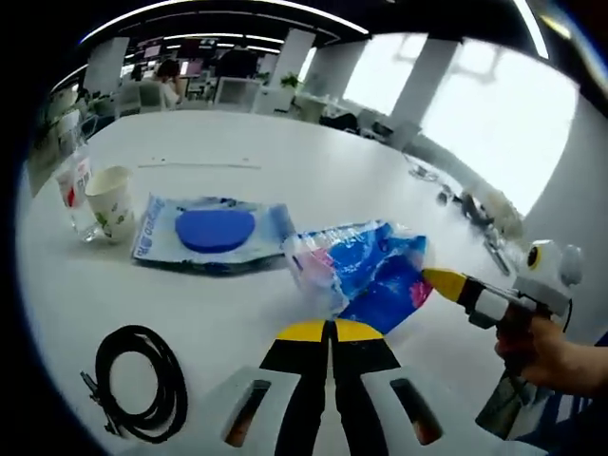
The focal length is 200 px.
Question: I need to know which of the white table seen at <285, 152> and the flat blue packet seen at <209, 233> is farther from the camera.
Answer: My answer is the white table.

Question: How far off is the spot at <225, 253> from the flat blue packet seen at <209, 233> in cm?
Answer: My estimate is 3.6 cm.

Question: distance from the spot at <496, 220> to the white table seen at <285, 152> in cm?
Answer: It comes to 124.7 cm.

